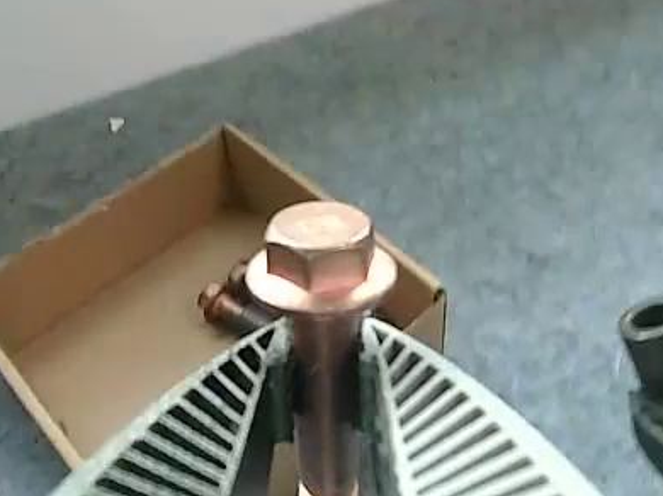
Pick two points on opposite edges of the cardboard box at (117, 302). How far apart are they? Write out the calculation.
Physical span ~ 15.6 cm
Opposite edges: (10, 386), (291, 169)
Apparent span = sqrt((291 - 10)**2 + (386 - 169)**2) = 355 px
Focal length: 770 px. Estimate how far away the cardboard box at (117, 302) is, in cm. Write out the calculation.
Depth = focal length * physical span / apparent span = 770 * 15.6 / 355 = 33.8 cm
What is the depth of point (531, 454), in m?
0.094
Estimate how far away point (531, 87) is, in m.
0.475
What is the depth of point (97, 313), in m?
0.377
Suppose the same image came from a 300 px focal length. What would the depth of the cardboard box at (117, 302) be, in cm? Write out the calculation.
Depth = focal length * physical span / apparent span = 300 * 15.6 / 355 = 13.2 cm
